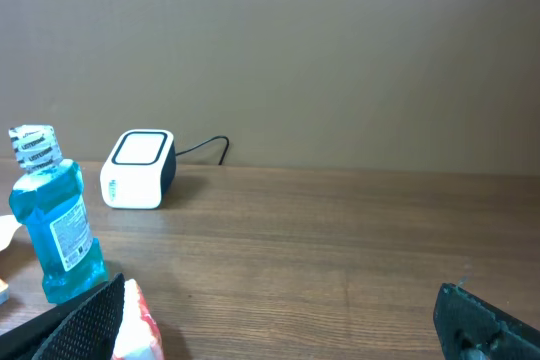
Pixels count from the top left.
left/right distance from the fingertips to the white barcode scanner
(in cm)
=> Something like 21 cm to the left.
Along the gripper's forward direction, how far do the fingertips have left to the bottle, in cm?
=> 17 cm more.
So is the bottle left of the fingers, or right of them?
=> The bottle? left.
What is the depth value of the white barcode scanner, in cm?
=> 47 cm from the camera.
